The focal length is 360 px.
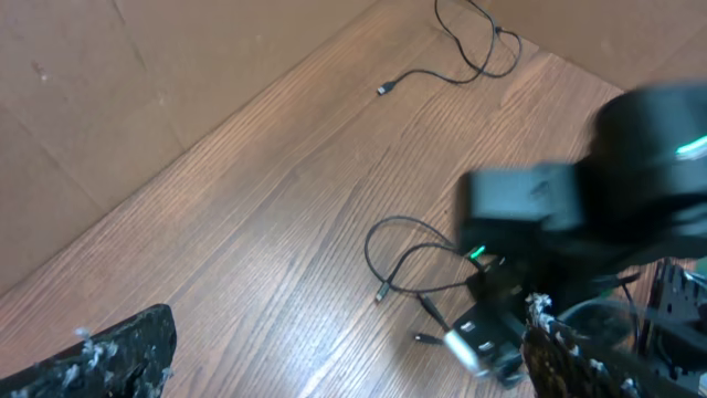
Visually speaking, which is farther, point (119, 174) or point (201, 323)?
point (119, 174)

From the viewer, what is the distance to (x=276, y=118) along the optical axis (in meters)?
0.655

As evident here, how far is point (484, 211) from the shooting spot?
0.759ft

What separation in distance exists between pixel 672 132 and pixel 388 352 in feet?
1.327

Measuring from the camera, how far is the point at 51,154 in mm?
409

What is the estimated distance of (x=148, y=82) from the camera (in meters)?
0.463

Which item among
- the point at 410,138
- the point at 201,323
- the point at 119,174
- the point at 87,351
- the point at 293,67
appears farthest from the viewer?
the point at 293,67

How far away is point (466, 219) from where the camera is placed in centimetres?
23.8

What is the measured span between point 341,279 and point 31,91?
415 mm

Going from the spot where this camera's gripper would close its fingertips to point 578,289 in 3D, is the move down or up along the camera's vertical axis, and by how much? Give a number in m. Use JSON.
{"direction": "down", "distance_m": 0.031}

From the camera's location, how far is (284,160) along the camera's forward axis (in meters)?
0.612

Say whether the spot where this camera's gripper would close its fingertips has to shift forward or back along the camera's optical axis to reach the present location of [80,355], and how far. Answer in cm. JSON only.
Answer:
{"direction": "back", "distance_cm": 3.0}

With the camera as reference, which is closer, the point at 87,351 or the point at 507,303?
the point at 87,351

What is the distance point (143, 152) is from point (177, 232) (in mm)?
127

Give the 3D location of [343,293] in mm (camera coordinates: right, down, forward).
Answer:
(-17, 134, 514)

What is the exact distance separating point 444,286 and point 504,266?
0.744 feet

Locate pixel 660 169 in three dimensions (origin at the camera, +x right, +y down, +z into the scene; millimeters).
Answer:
(148, -15, 172)

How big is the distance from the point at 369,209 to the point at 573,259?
37.3 centimetres

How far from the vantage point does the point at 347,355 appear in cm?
47.5

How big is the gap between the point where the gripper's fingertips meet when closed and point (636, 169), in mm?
174

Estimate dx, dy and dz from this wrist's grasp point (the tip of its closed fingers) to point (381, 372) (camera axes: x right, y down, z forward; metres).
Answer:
(0.036, 0.193, 0.375)

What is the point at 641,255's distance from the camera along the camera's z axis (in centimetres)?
20.1

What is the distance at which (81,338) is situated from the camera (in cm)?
44.5

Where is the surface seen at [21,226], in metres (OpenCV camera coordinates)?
(-0.400, 0.032, 0.427)

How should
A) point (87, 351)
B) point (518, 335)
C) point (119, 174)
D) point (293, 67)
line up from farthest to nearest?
point (293, 67) → point (119, 174) → point (518, 335) → point (87, 351)

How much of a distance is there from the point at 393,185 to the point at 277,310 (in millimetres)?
276

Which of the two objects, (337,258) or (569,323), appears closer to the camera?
(569,323)
